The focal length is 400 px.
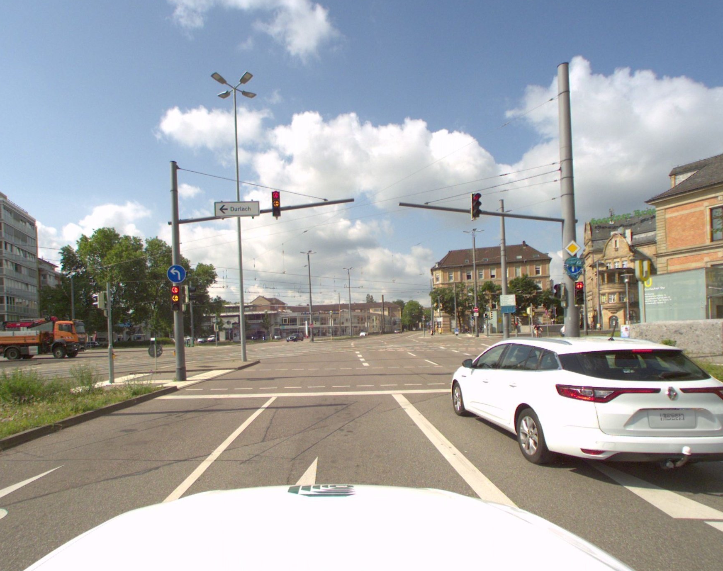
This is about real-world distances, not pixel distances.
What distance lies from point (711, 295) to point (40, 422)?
31.5 metres

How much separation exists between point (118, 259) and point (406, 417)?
64521mm

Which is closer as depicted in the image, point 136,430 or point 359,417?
point 136,430

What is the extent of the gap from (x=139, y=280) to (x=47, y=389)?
60145 millimetres

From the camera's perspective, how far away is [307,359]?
22.8 m

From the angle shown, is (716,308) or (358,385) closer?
(358,385)

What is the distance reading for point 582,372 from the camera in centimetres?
433

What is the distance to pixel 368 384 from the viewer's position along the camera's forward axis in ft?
38.6

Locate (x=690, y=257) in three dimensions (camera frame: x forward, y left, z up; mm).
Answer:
(33951, -24429, 1809)

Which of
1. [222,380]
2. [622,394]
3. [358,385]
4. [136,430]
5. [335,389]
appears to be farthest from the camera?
[222,380]

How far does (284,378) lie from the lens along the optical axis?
13365 millimetres

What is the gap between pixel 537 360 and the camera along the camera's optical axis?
5.04 metres

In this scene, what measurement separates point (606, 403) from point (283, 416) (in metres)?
5.03

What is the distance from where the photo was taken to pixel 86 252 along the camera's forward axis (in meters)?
59.6

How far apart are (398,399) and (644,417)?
17.7 ft

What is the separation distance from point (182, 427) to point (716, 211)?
1072 centimetres

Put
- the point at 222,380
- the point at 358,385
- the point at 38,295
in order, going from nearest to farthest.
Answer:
the point at 358,385 → the point at 222,380 → the point at 38,295

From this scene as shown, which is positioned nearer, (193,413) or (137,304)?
(193,413)

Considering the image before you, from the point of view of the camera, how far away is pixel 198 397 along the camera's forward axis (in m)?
9.27

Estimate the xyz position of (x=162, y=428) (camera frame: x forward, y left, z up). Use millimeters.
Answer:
(5961, 3219, -2277)

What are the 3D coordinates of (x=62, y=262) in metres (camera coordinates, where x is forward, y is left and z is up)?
(61.00, 48.68, 3.79)

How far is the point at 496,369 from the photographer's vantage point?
238 inches

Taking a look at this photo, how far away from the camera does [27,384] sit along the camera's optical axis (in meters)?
8.68
